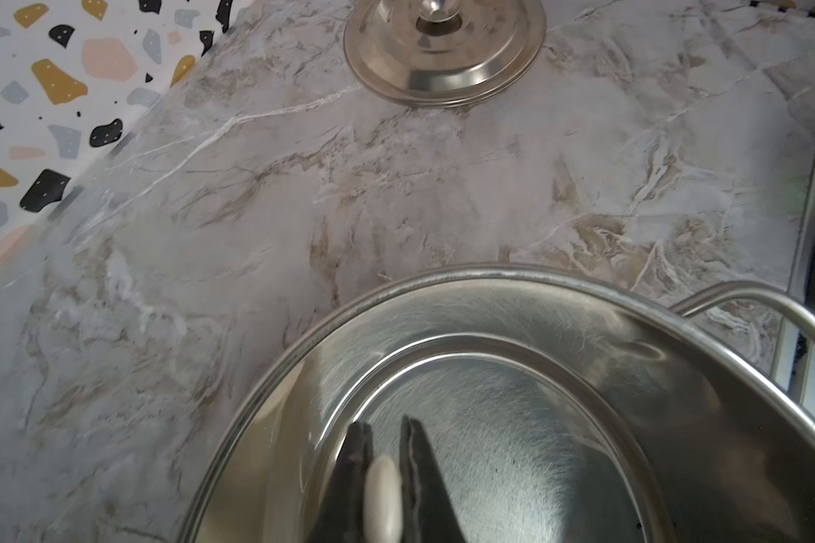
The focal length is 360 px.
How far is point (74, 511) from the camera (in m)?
0.298
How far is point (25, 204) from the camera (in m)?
0.432
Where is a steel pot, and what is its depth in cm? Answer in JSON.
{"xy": [545, 446], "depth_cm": 27.6}
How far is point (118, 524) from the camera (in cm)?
29.1
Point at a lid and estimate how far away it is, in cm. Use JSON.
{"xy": [445, 29], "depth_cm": 45.5}
